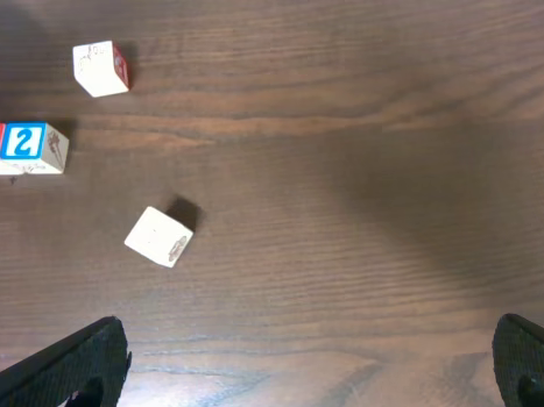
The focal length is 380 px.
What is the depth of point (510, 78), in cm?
32.9
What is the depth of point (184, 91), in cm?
31.9
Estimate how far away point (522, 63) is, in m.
0.333
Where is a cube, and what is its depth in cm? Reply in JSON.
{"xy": [159, 238], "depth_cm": 25.7}
